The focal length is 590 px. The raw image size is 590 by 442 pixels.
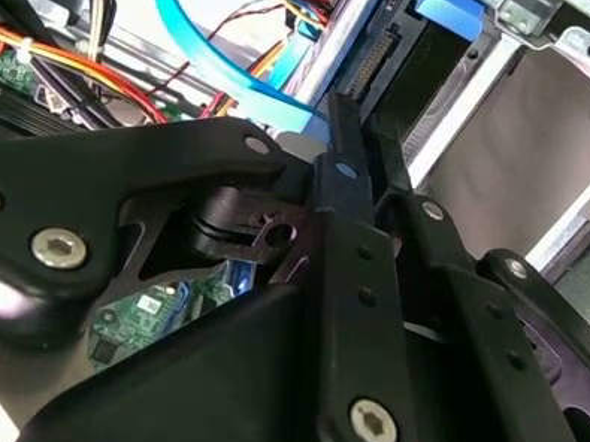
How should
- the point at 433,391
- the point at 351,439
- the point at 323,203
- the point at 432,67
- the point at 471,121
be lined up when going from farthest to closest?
the point at 471,121
the point at 432,67
the point at 323,203
the point at 433,391
the point at 351,439

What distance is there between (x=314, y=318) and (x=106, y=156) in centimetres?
3.9

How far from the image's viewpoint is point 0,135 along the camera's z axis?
32.7 cm

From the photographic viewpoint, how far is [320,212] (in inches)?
4.03

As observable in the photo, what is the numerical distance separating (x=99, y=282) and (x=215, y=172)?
0.034m

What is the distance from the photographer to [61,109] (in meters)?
0.305

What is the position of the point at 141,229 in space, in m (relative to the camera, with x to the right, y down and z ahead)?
(-0.024, 0.001, 0.094)

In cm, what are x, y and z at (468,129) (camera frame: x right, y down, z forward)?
(9.3, -4.9, 31.3)

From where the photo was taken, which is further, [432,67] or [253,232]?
[432,67]

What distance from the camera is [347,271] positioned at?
0.089 m

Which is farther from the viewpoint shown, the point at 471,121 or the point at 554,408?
the point at 471,121

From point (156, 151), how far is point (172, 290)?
29.2 cm

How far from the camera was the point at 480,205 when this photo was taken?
0.266 m

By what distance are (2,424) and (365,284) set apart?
4.9 cm

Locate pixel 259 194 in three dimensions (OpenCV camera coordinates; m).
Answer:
(-0.007, -0.005, 0.108)

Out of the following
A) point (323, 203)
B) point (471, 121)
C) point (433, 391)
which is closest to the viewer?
point (433, 391)

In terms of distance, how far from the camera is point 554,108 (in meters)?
0.230

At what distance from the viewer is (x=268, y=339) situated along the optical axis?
0.080m

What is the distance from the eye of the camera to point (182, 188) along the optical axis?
0.312 ft

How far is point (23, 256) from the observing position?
0.068m

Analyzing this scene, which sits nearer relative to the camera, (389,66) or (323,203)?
(323,203)

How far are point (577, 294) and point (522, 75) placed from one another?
0.142 metres
